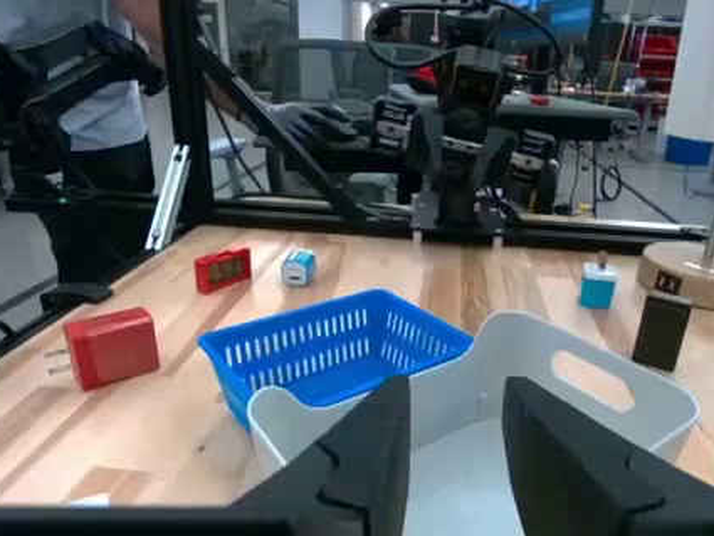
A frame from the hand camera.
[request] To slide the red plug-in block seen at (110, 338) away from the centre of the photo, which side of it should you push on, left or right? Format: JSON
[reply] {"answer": "right"}
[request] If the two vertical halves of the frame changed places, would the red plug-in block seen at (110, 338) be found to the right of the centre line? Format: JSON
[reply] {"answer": "yes"}
